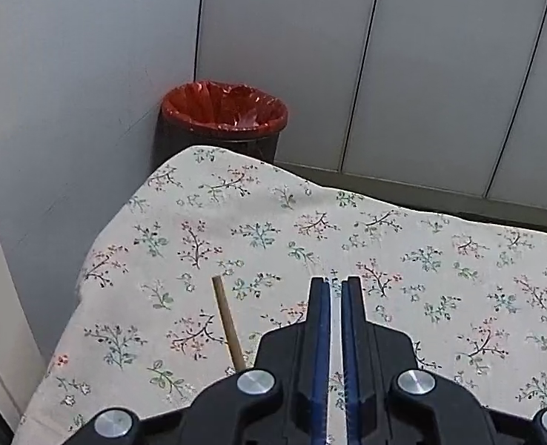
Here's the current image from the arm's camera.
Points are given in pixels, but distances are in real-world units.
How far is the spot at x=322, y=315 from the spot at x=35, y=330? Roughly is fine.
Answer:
57 cm
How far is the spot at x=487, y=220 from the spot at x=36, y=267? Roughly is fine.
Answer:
107 cm
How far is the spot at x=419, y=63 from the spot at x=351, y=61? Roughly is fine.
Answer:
16 cm
